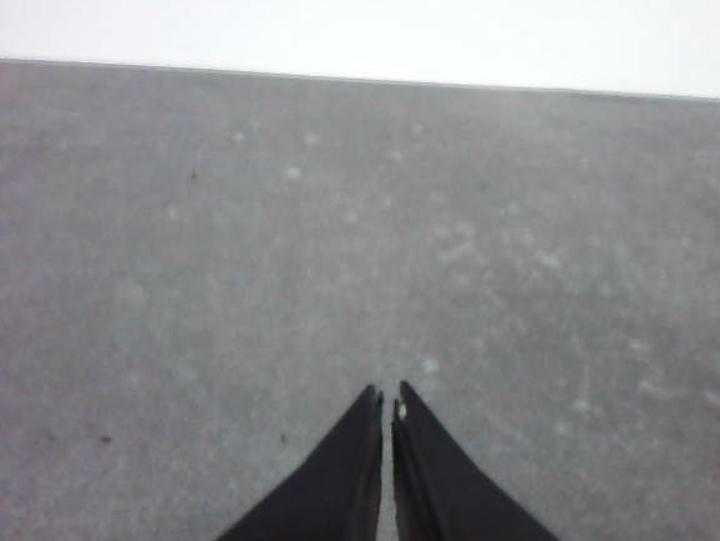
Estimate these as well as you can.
pixel (434, 421) or pixel (552, 425) in front ... Pixel (434, 421).
pixel (670, 86) or pixel (221, 117) in front ... Pixel (221, 117).
pixel (211, 114) or pixel (421, 456) in front ... Pixel (421, 456).
pixel (227, 365) depth ... 28.7 cm.
